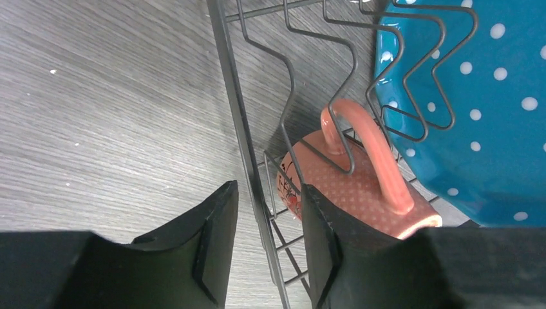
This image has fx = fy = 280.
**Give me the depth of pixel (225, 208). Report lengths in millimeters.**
106 millimetres

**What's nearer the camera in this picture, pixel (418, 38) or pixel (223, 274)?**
pixel (223, 274)

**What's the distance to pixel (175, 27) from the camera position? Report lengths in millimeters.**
172 millimetres

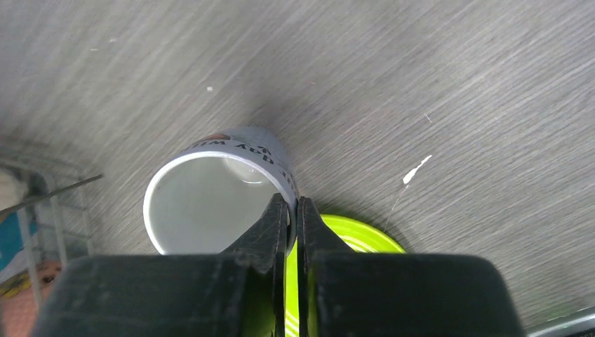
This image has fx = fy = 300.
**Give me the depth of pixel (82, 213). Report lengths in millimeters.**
304 millimetres

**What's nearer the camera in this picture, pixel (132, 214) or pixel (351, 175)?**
pixel (351, 175)

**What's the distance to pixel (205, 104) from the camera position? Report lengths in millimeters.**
238 millimetres

